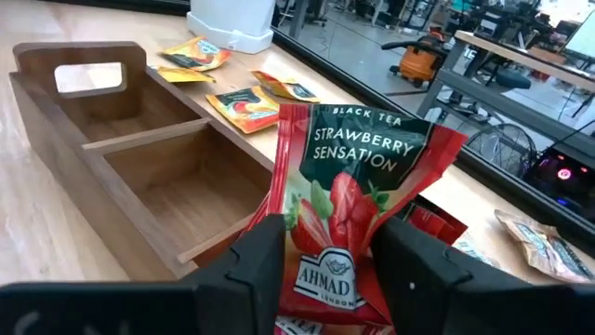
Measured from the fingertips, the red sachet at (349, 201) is 2 centimeters away.
